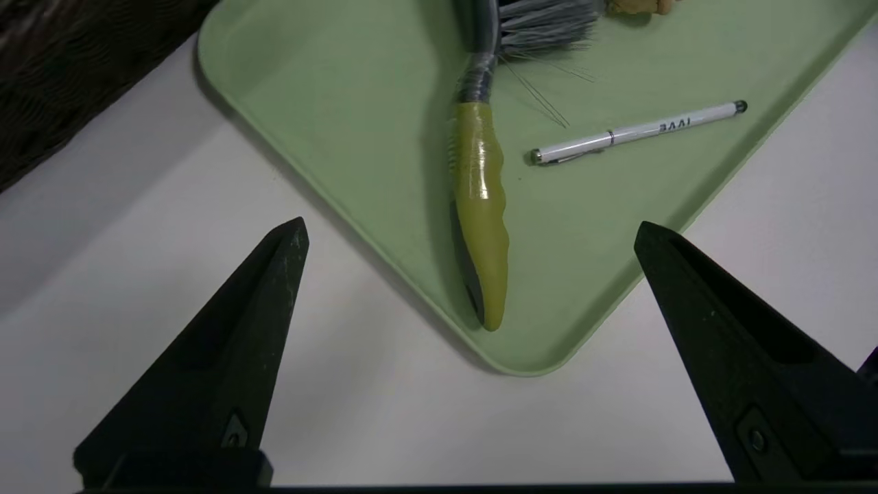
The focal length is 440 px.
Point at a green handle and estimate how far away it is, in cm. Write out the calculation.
Pixel: (480, 196)
Edges: (473, 102), (489, 330)
Span in pixels = √((489 - 473)² + (330 - 102)²) = 229 px
Real span ≈ 11.5 cm
Distance from the camera = focal length · real span / span in pixels = 440 · 11.5 / 229 = 22.1 cm
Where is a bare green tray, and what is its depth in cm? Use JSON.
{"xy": [333, 71], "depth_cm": 24.8}
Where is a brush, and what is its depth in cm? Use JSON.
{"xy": [516, 29], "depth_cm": 23.5}
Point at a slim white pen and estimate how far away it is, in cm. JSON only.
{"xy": [559, 153], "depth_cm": 25.0}
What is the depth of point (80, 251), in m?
0.23
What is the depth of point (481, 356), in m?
0.24
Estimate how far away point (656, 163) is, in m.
0.26
